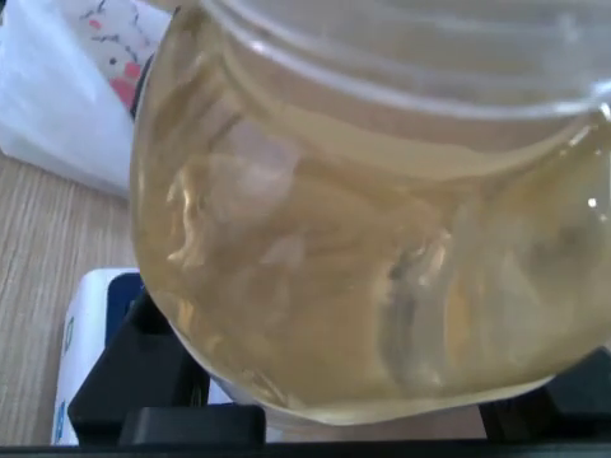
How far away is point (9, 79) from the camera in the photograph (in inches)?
10.27

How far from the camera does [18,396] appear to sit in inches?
7.98

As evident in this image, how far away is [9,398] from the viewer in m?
0.201

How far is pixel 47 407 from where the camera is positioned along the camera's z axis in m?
0.206

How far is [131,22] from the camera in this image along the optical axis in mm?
359

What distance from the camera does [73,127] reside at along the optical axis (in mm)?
270

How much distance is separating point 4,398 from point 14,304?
2.09 inches

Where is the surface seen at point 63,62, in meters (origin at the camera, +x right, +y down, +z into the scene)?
(-0.151, -0.104, 0.253)

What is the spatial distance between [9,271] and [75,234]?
47mm

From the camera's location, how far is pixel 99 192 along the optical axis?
0.309 m

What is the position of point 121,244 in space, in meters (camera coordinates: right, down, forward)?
(-0.130, 0.011, 0.291)

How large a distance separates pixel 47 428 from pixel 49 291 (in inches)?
3.10

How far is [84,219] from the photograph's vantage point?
288 millimetres

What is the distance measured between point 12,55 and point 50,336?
180 millimetres

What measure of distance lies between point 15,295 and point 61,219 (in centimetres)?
6.5

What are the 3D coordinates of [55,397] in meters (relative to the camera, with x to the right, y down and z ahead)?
(-0.130, 0.088, 0.211)

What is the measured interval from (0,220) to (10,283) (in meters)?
0.048

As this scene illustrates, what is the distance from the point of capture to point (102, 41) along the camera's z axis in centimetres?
36.1
